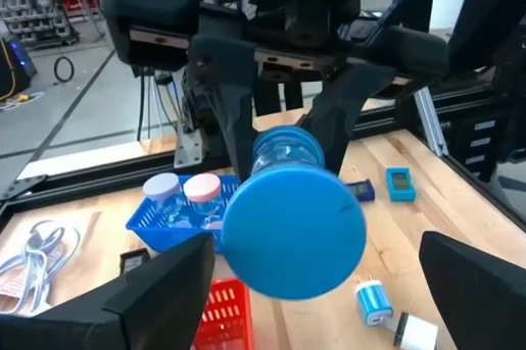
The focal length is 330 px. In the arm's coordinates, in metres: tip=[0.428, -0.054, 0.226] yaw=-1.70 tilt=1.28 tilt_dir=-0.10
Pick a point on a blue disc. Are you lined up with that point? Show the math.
Blue disc: pixel (293, 220)
Going straight down, the gripper lands at: (319, 244)
Gap right in the picture ~ -0.007 m
Gap up in the picture ~ -0.004 m
Picture right, in the arm's axes = (cos(yaw), sin(yaw)) = (cos(-1.70), sin(-1.70)) = (-0.129, -0.992)
Picture up, in the arm's axes = (-sin(yaw), cos(yaw)) = (0.992, -0.129)
Move = gap right * picture right + gap up * picture up = -0.007 * (-0.129, -0.992) + (-0.004) * (0.992, -0.129) = (-0.003, 0.007) m
Target = tip + move = (0.428, -0.054) + (-0.003, 0.007) = (0.425, -0.047) m
Distance to move = sqrt((-0.003)**2 + 0.007**2) = 0.008 m
Lined up (within 0.02 m)? 0.008 < 0.02, so yes
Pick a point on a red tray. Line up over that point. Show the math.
Red tray: pixel (223, 342)
Going straight down, the gripper lands at: (319, 244)
Gap right in the picture ~ -0.106 m
Gap up in the picture ~ 0.100 m, after correcting for the viewing angle (in raw pixels, the point is below the landing spot)
Picture right, in the arm's axes = (cos(yaw), sin(yaw)) = (cos(-1.70), sin(-1.70)) = (-0.129, -0.992)
Picture up, in the arm's axes = (-sin(yaw), cos(yaw)) = (0.992, -0.129)
Move = gap right * picture right + gap up * picture up = -0.106 * (-0.129, -0.992) + 0.100 * (0.992, -0.129) = (0.113, 0.092) m
Target = tip + move = (0.428, -0.054) + (0.113, 0.092) = (0.541, 0.038) m
Distance to move = sqrt(0.113**2 + 0.092**2) = 0.146 m
Already lined up (within 0.02 m)? 0.146 >= 0.02, so no
